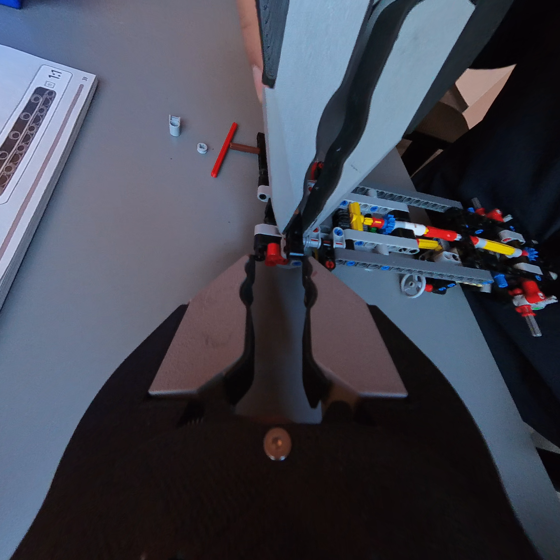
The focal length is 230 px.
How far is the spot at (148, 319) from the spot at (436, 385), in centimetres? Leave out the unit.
13.6
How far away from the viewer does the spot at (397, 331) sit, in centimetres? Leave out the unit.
8.2
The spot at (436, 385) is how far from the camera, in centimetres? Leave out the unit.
6.5
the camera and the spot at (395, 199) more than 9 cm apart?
yes
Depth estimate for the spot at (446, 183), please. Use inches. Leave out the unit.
10.3
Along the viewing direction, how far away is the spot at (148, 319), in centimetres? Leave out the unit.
13.3
